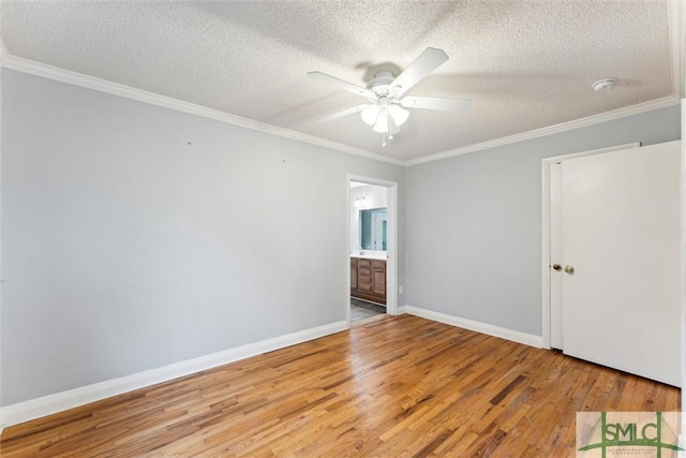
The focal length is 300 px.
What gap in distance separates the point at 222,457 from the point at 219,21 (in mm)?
2472

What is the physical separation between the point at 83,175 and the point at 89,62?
2.62 ft

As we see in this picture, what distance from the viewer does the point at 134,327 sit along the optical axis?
8.00 feet

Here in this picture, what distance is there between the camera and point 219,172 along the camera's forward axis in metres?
2.92

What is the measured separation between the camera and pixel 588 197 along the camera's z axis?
2918 millimetres

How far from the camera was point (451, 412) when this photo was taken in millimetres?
2125

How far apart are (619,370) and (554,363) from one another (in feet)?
1.63

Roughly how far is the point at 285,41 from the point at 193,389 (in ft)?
8.86

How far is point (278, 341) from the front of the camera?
329 centimetres

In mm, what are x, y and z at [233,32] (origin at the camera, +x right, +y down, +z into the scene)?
(-645, -1151, 1741)

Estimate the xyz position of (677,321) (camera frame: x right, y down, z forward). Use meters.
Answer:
(2.76, 0.76, 2.45)

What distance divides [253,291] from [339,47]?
238cm

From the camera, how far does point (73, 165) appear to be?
2.21 metres

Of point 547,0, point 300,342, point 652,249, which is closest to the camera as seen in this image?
point 547,0

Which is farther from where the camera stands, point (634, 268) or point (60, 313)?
point (634, 268)

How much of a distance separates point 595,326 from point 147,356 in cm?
411

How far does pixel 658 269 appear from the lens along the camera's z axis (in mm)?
2533

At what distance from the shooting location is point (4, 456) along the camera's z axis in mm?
1711

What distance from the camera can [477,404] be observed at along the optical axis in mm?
2215

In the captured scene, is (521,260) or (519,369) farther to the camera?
(521,260)

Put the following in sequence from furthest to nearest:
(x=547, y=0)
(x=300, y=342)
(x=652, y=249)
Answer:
(x=300, y=342) → (x=652, y=249) → (x=547, y=0)

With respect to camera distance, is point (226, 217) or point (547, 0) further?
point (226, 217)

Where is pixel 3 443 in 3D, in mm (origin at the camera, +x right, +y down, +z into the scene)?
(-2064, 1304, 1806)
